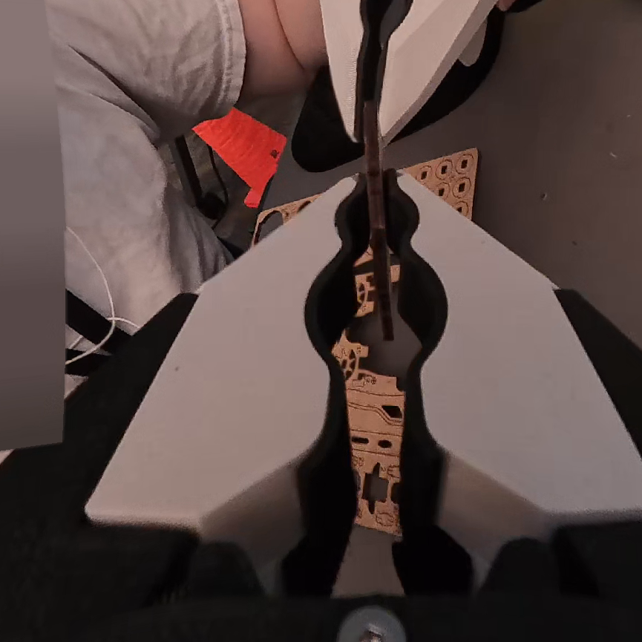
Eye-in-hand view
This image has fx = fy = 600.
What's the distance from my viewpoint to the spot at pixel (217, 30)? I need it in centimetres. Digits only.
40.2
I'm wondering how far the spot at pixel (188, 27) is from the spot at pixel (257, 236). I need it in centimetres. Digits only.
15.0
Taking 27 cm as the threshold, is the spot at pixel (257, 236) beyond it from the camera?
Yes.
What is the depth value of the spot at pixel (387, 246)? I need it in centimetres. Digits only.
14.3
